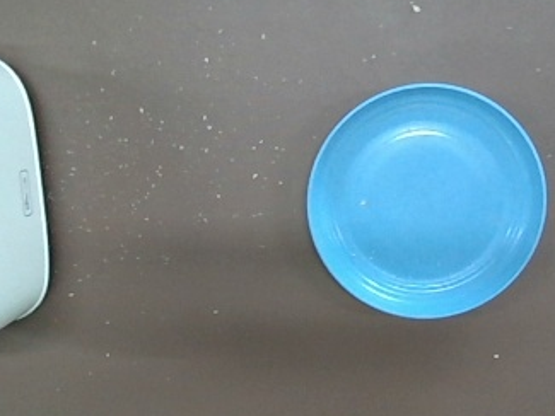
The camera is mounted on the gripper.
Prompt: Which direction, left or right, would you tug the blue plate located at x=427, y=193 to get it farther from the middle of the image?
A. left B. right
Response: B

Prompt: If the image were rotated by four quarter turns, would the blue plate located at x=427, y=193 sit on the left or right?
A. left B. right
Response: B

